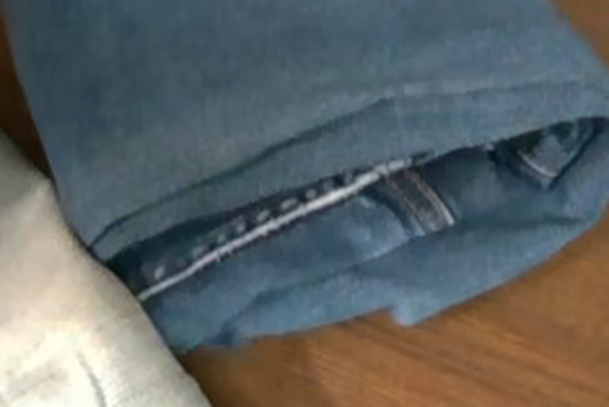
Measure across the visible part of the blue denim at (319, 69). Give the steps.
Actual size ≈ 19.3 cm
Edges: (31, 104), (579, 38)
Apparent size = √((579 − 31)² + (104 − 38)²) = 552 px
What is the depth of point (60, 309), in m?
0.268
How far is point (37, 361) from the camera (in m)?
0.263
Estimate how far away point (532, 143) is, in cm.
29.8
